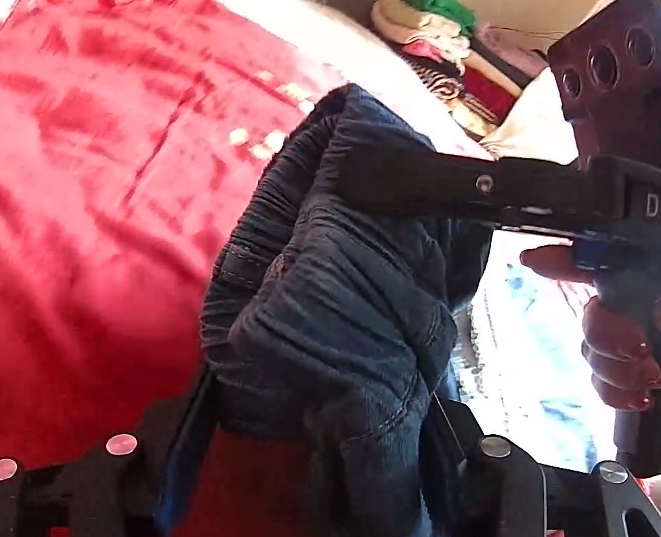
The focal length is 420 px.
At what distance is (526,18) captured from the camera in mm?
1871

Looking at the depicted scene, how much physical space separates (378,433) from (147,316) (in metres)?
0.112

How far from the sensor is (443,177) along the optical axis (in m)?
0.088

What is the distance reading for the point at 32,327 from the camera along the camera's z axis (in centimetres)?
11.8

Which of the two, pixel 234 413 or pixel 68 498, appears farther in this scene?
pixel 234 413

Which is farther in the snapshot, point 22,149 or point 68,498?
point 22,149

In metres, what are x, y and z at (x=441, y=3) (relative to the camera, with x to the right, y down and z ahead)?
(0.527, -1.206, 1.583)

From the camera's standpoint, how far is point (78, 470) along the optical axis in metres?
0.062

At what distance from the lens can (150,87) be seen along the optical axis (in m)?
0.268

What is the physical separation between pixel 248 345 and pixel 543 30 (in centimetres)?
258.1

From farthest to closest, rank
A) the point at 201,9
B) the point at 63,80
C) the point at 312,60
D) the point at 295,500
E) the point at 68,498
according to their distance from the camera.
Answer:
the point at 312,60 → the point at 201,9 → the point at 63,80 → the point at 295,500 → the point at 68,498

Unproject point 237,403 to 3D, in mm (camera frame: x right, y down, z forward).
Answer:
(-22, 33, 95)

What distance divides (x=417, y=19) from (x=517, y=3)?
2.679ft

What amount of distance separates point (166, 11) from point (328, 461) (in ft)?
1.748

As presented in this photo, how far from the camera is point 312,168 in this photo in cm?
10.9

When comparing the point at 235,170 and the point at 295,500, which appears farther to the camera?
the point at 235,170

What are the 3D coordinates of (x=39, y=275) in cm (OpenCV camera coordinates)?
(-11.0, 0.3, 13.1)

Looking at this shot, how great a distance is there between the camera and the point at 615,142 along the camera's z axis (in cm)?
14.2

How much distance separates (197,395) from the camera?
0.089m

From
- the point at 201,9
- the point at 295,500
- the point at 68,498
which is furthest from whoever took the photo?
the point at 201,9

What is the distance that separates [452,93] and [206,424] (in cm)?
184.7

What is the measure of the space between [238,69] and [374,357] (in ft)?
1.268

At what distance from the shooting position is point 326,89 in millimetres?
522
